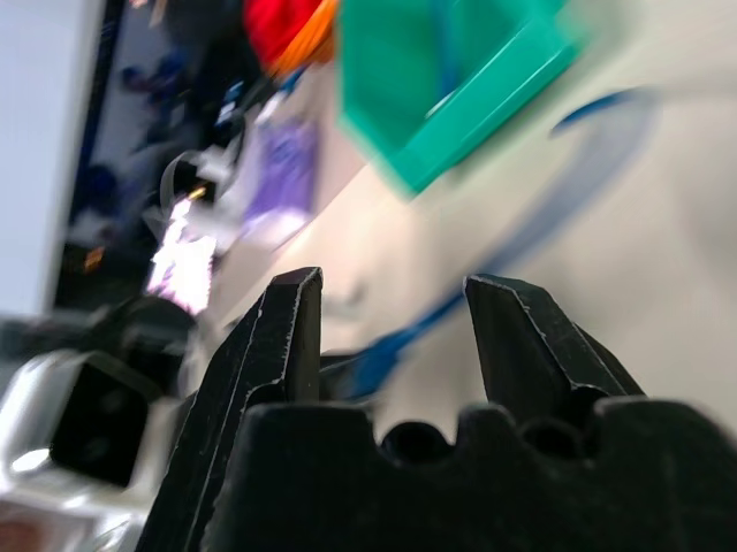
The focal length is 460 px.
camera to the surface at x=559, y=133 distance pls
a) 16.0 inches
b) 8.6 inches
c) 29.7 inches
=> b
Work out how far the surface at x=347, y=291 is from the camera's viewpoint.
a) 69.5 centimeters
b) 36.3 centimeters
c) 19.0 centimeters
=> b
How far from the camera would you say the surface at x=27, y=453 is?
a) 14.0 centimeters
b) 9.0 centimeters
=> a
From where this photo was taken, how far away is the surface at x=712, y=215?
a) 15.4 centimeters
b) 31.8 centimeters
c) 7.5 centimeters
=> a
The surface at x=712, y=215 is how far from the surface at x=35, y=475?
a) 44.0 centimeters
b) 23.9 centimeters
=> b
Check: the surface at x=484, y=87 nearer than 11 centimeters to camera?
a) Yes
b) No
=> b
